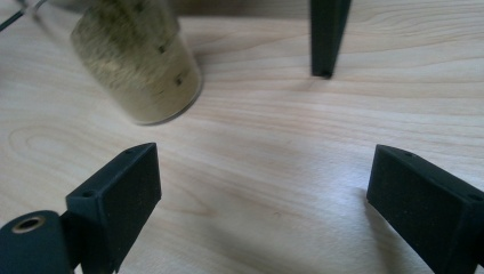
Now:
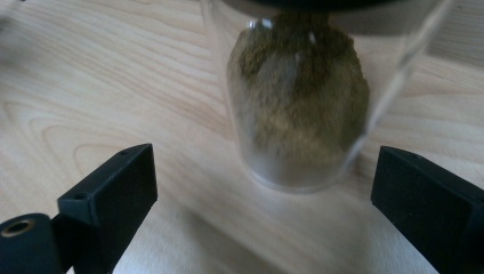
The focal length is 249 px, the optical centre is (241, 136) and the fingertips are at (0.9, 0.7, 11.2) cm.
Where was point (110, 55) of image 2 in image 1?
[45, 67]
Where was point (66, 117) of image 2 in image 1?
[7, 114]
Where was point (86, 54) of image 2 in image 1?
[25, 71]
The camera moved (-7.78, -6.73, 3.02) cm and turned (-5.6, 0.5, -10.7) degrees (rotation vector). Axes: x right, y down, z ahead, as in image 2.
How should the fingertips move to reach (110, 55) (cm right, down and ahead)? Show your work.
Match in image 1: (45, 67)
Lens distortion: small
With the camera's turn undone = (45, 67) rotated by (5.6, -0.5, 10.7) degrees = (53, 2)
Parallax in x = 53 - 110 = -57 px
Pixels from centre = 53 - 241 = -188 px
Depth = (focal length · move right - pixels from centre · move ahead) / parallax = (249 · (-7.78) - (-188) · 3.02) / (-57) = (-1937.22 - (-567.76)) / (-57) = -1369.46 / (-57) = 24.0 cm
Right of the camera ≈ -12.8 cm
Down from the camera ≈ -7.9 cm
From the fingertips = (right, down, depth) - fingertips = (-12.8, -7.9, 24.0) - (0.9, 0.7, 11.2) = (-13.7, -8.6, 12.8) cm
Between the fingers? no
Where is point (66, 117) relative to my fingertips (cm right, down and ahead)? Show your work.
Match in image 1: (7, 114)
Lens distortion: small
With the camera's turn undone = (7, 114) rotated by (5.6, -0.5, 10.7) degrees = (8, 44)
Parallax in y = 44 - 117 = -73 px
Pixels from centre = 44 - 136 = -92 px
Depth = (focal length · move down - pixels from centre · move ahead) / parallax = (249 · (-6.73) - (-92) · 3.02) / (-73) = (-1675.77 - (-277.84)) / (-73) = -1397.93 / (-73) = 19.1 cm
Right of the camera = (x - centre x) · depth / focal length = (66 - 241) · 19.1 / 249 = -13.4 cm
Down from the camera = (y - centre y) · depth / focal length = (117 - 136) · 19.1 / 249 = -1.5 cm
From the fingertips = (right, down, depth) - fingertips = (-13.4, -1.5, 19.1) - (0.9, 0.7, 11.2) = (-14.3, -2.2, 7.9) cm
Between the fingers? no
